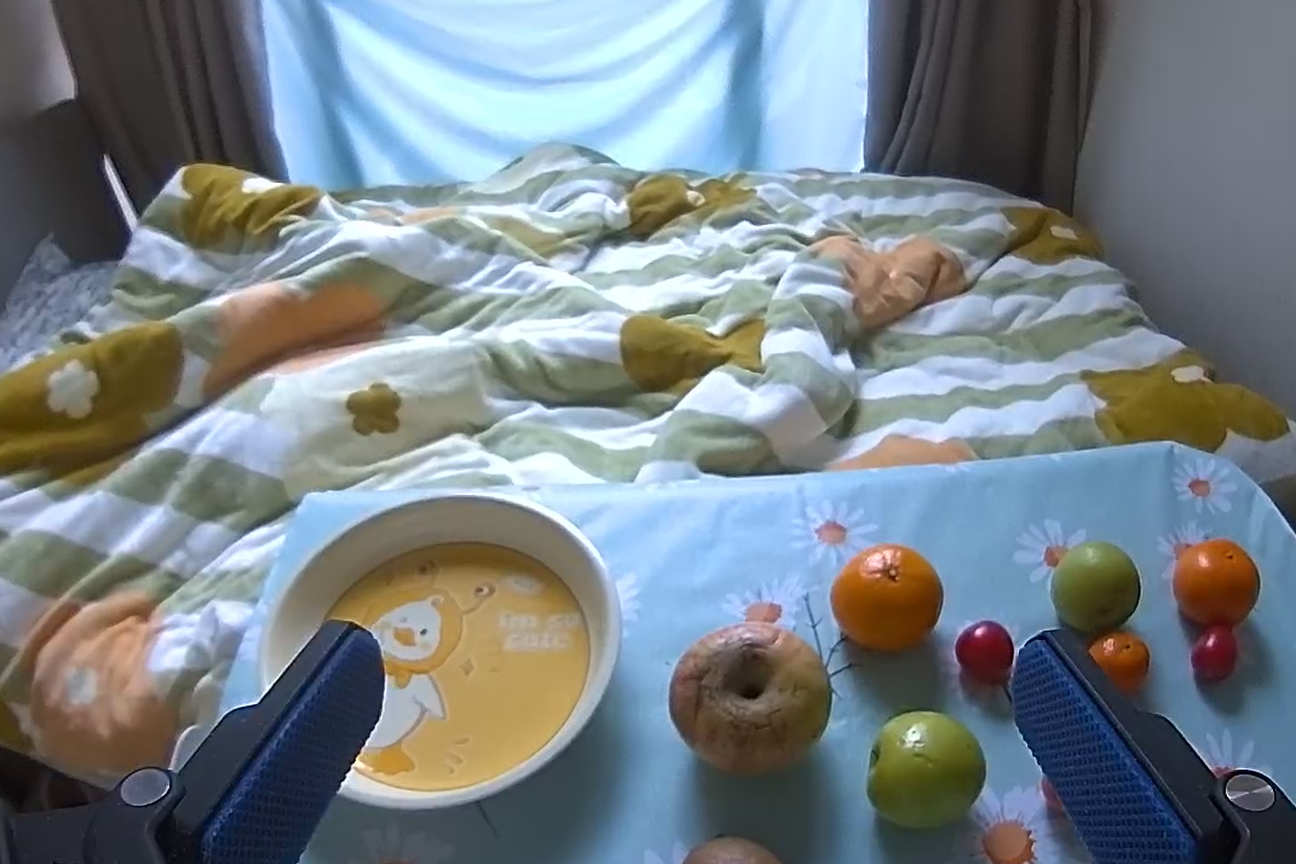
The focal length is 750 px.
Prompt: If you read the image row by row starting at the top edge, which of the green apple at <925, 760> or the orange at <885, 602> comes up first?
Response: the orange

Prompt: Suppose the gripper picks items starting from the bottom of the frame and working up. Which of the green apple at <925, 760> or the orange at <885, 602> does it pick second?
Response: the orange

